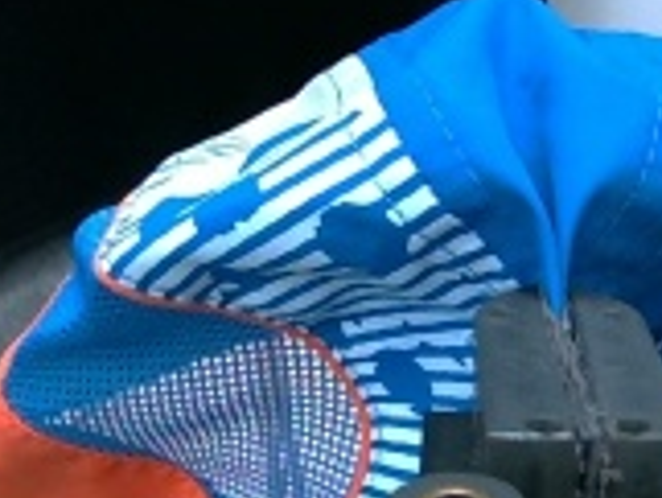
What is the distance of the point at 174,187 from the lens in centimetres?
13.6

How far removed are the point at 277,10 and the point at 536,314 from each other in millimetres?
1587

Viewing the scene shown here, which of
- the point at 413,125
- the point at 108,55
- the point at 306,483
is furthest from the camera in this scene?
the point at 108,55

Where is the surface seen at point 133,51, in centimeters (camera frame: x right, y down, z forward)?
(-31.0, -31.7, 153.5)

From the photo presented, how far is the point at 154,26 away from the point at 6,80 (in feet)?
0.79

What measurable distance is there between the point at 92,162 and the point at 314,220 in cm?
155.0

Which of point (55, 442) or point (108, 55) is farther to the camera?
point (108, 55)

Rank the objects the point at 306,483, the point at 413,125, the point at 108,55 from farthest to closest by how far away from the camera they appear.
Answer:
the point at 108,55
the point at 306,483
the point at 413,125

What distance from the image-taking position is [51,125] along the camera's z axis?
1.54 m

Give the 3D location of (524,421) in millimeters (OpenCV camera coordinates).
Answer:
(18, 16, 81)

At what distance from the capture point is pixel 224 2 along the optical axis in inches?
61.82

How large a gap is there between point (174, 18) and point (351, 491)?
1.47m

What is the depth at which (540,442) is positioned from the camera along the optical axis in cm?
7.8

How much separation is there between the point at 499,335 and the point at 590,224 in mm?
29

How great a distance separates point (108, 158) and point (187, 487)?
152.2cm

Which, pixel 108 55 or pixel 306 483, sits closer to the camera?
pixel 306 483

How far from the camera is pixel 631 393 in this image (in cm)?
8.4

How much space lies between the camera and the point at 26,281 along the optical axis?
69.41 inches

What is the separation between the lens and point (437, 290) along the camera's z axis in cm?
13.2

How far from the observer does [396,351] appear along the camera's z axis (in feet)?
0.46

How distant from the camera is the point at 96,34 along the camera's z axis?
1.48 metres

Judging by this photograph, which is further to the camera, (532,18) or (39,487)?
(39,487)

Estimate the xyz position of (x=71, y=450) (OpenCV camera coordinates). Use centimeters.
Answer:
(-4.3, 3.4, 15.7)
